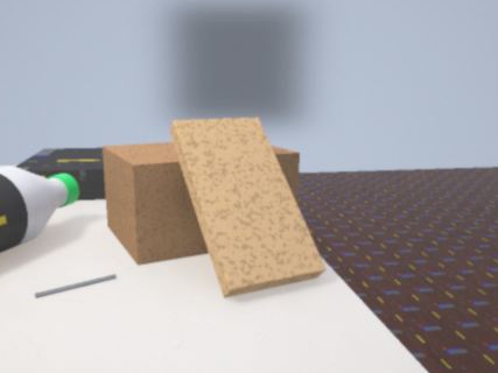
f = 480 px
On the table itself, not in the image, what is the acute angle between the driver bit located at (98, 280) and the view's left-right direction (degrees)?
37°

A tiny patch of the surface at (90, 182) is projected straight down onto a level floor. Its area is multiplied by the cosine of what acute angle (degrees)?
90°

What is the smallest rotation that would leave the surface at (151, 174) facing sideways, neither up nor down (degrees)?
0°

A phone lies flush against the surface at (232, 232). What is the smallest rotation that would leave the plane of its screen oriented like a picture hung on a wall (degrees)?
46°

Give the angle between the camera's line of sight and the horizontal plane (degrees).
13°

